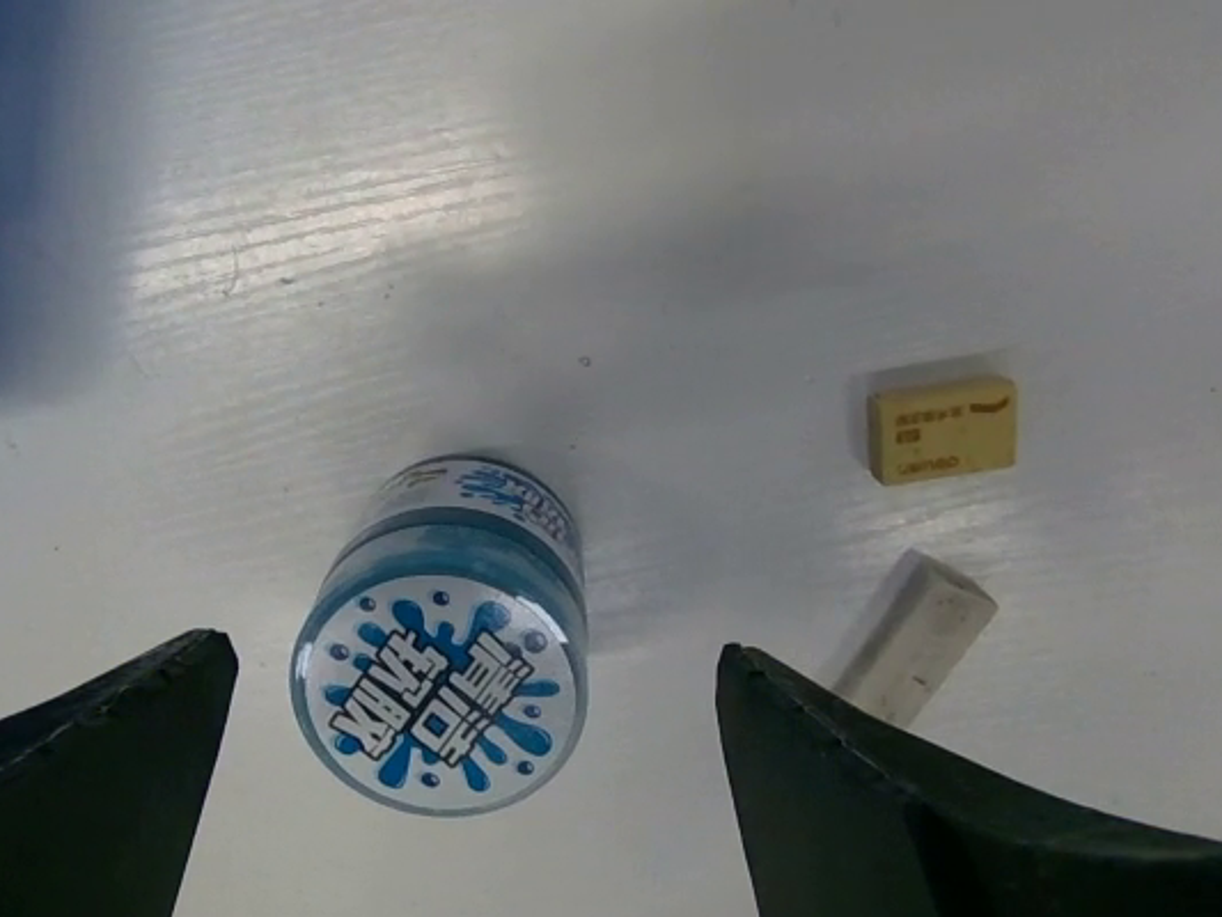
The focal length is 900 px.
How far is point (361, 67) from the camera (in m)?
0.207
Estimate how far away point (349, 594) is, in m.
0.185
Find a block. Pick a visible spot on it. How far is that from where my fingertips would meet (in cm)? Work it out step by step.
Where the fingertips would meet: pixel (467, 659), depth ≈ 14.9 cm
Block: pixel (945, 429), depth ≈ 22.1 cm
Forward = object depth - fingertip depth = 22.1 - 14.9 = 7.2 cm
Right of the fingertips ≈ 11.5 cm
Down from the fingertips ≈ -4.8 cm
Distance = sqrt(forward^2 + right^2 + down^2) = sqrt(7.2^2 + 11.5^2 + (-4.8)^2) = 14.4 cm
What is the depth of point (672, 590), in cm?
25.4
